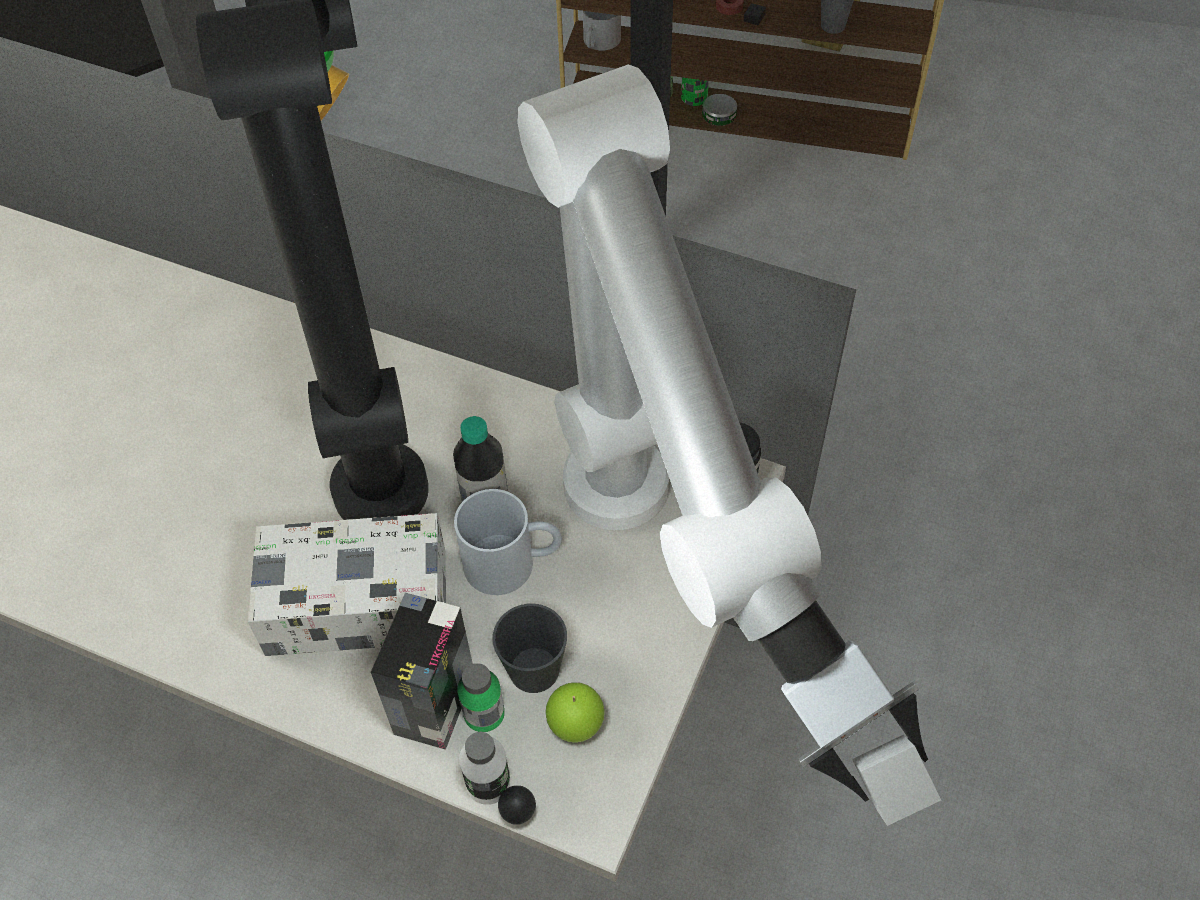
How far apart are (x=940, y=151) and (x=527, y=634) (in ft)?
6.990

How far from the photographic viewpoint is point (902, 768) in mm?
1126

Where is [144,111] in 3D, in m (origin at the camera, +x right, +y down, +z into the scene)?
(-0.673, -0.500, 1.938)

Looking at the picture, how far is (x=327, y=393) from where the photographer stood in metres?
1.424

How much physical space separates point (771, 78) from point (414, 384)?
1.706 meters

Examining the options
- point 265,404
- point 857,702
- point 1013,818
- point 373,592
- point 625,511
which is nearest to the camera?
point 857,702

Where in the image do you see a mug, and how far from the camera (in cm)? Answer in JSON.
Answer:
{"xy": [495, 529], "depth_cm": 157.4}

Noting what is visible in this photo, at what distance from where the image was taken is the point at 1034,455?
2.655m

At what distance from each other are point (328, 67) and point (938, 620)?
154.2 centimetres

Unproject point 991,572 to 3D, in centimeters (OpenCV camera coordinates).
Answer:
(74.8, 23.4, 250.3)

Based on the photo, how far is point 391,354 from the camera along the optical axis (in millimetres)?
1754

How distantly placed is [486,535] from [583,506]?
0.402ft

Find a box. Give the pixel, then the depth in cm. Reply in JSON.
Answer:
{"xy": [422, 670], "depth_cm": 131.2}

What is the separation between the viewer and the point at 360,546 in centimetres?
148.4

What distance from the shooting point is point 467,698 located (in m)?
1.389

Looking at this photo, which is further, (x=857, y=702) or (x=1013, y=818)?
(x=1013, y=818)

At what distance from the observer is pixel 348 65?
338.8 cm

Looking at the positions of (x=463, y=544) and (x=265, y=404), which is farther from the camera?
(x=265, y=404)

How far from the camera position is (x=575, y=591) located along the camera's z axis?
5.064 feet
